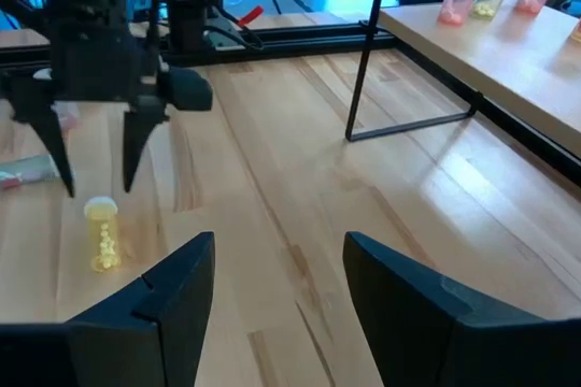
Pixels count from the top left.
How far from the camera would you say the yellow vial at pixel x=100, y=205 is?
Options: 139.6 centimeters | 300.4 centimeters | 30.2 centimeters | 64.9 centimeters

30.2 centimeters

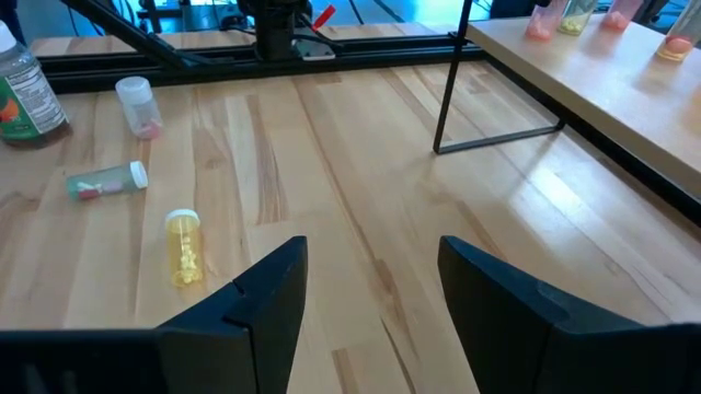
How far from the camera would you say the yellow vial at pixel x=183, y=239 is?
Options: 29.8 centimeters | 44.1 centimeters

29.8 centimeters

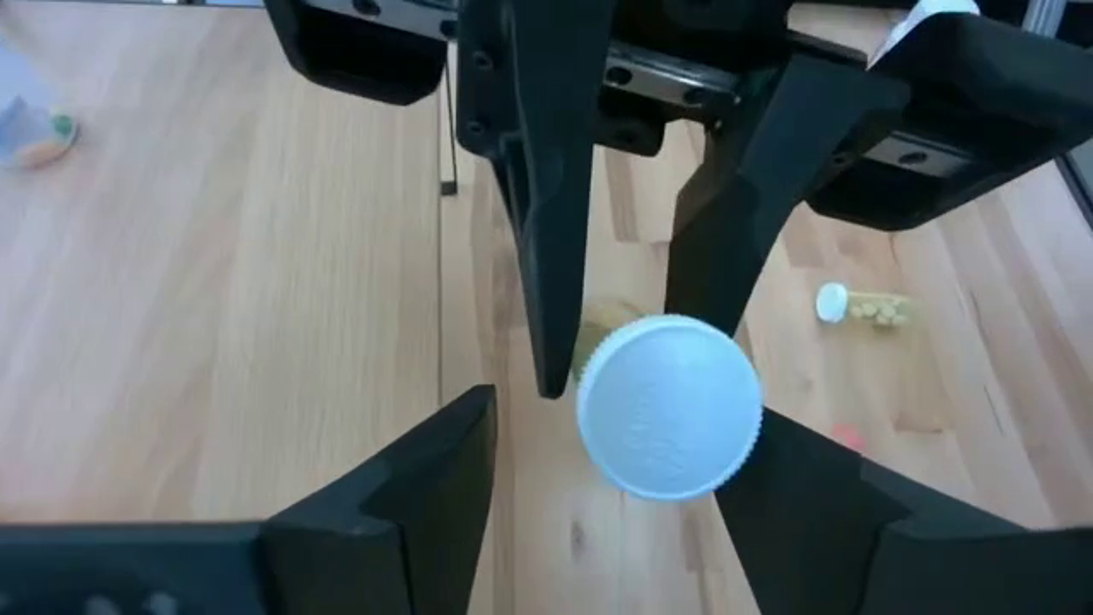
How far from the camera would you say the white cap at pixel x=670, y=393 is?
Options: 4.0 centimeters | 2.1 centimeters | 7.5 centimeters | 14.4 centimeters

7.5 centimeters

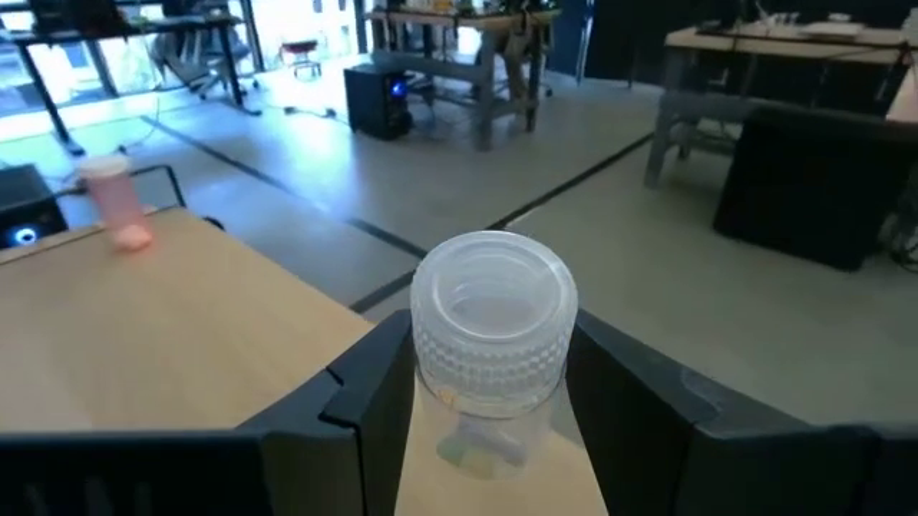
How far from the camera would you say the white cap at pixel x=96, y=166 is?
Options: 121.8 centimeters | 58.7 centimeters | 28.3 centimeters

28.3 centimeters

